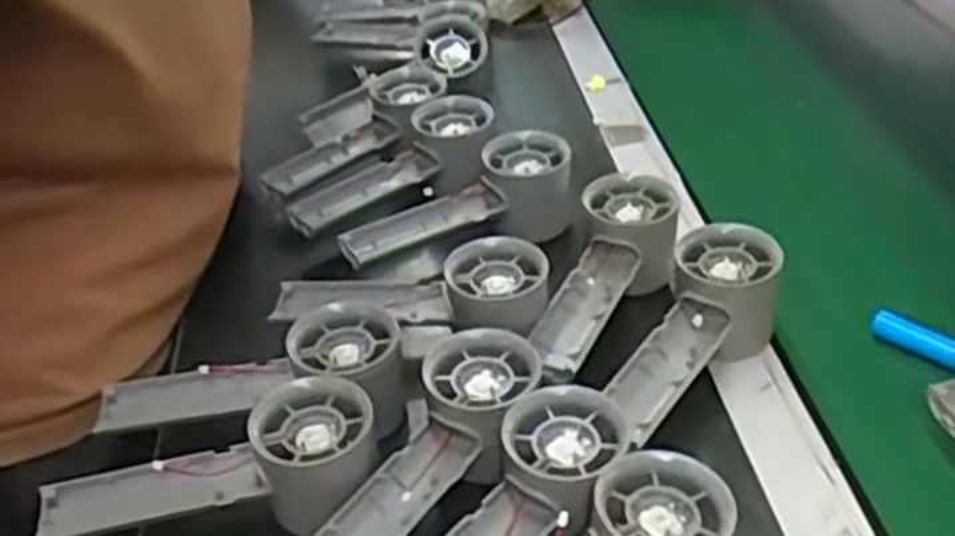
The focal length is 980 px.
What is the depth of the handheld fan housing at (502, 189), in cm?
64.7
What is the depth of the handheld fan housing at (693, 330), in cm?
53.5
